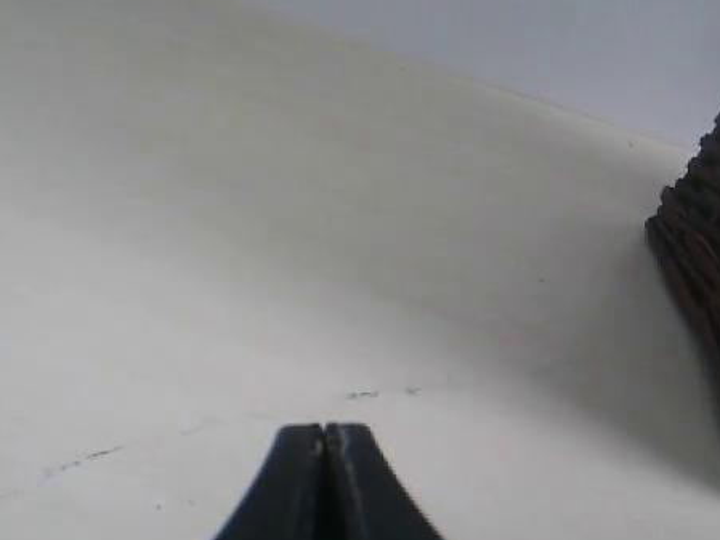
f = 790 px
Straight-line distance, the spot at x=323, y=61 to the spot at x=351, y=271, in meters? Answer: 0.230 m.
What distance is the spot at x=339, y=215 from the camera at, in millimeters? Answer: 440 mm.
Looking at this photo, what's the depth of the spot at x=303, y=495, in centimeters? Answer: 9.2 cm.
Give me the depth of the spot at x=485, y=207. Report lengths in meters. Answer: 0.485 m.
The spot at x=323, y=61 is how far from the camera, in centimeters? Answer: 57.6 cm.
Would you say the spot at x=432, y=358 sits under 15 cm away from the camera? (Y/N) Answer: N.
